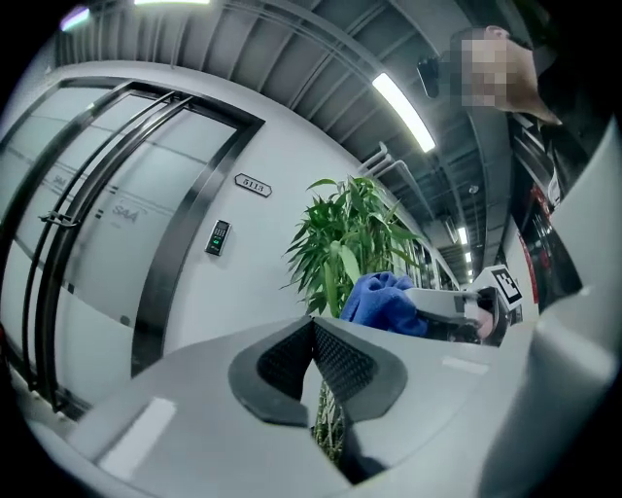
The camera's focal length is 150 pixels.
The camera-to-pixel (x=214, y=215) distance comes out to 74cm.
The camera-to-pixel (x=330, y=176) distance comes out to 149cm.
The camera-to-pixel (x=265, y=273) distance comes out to 81cm.
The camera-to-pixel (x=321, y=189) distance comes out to 133cm.
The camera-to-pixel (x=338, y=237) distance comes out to 65cm.
